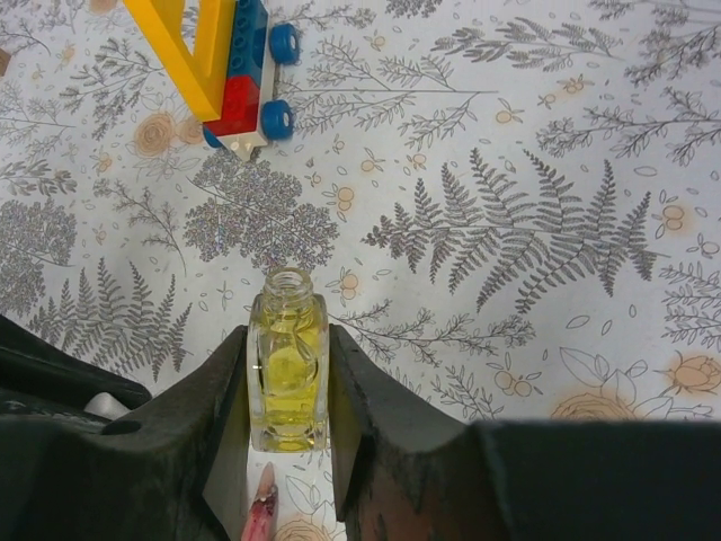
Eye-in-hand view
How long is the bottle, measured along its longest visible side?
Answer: ~1.9 in
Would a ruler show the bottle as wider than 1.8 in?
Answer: nope
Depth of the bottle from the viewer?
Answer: ~4.7 in
